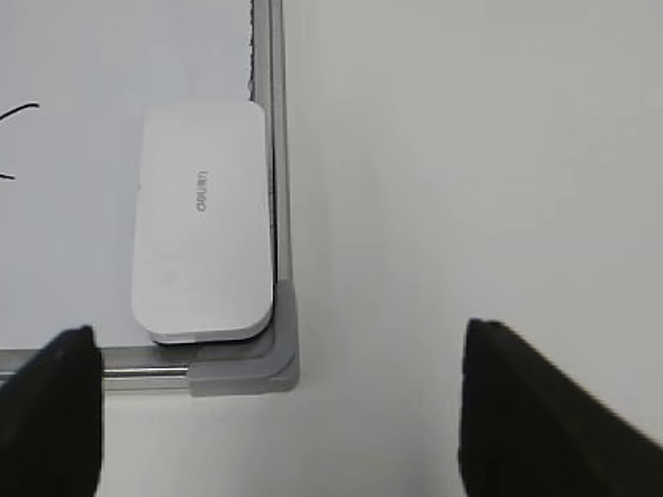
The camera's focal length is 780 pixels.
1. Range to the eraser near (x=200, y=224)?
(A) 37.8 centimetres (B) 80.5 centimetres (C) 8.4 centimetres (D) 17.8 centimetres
A
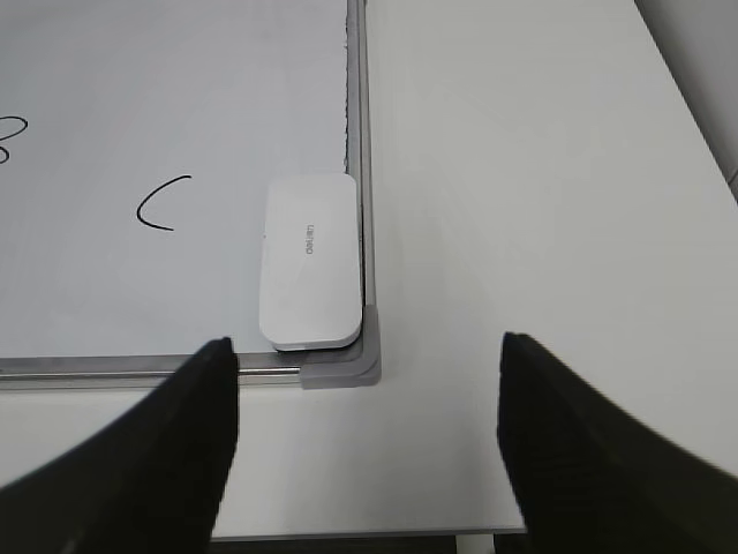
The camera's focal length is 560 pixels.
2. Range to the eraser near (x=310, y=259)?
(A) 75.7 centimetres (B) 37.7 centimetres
B
